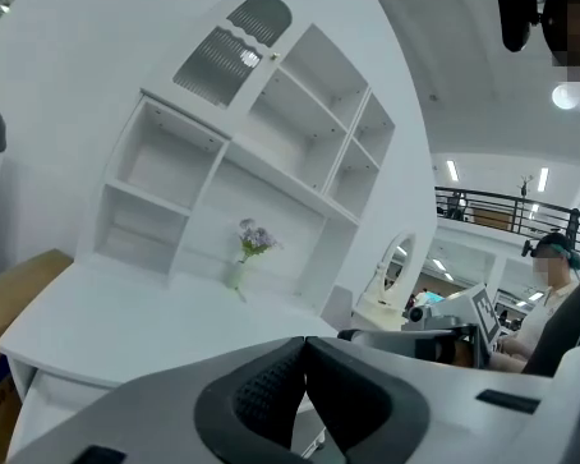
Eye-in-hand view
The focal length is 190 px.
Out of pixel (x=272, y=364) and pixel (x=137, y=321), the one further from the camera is pixel (x=137, y=321).
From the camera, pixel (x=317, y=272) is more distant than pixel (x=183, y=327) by six hundred forty-nine millimetres.
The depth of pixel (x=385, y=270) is one thousand six hundred twenty-five millimetres.
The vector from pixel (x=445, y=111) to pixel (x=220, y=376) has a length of six thousand two hundred ninety-seven millimetres.
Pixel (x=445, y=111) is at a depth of three thousand seven hundred four millimetres.
